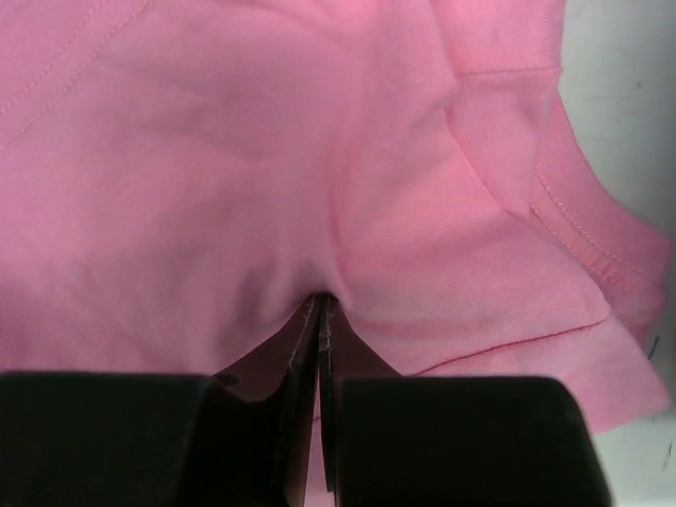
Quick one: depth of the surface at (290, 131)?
Around 134 mm
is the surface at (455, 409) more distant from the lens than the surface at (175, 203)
No
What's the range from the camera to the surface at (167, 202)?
Around 137 mm
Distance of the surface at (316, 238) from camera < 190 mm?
Yes
